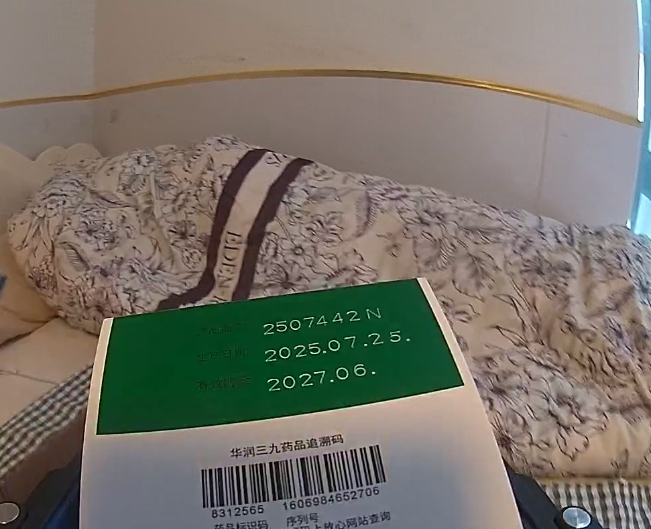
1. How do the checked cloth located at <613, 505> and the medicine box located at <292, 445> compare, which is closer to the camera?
the medicine box
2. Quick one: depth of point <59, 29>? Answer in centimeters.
125.5 cm
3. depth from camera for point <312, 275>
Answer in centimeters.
81.9 cm
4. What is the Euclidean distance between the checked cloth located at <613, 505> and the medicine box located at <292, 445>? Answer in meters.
0.587 m
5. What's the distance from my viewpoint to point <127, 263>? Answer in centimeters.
77.8 cm
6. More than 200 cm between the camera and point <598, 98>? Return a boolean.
false
